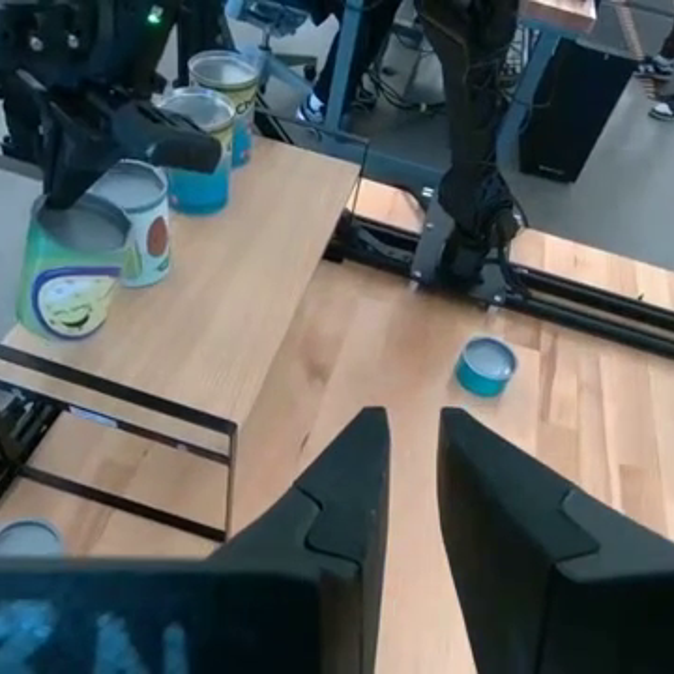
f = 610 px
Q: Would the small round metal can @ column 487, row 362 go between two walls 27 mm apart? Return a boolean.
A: False
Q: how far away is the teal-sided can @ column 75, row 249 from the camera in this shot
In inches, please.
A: About 16.0 in.
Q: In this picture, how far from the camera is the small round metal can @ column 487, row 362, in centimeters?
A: About 69.6 cm.
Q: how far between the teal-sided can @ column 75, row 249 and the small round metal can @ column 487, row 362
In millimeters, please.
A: About 458 mm.
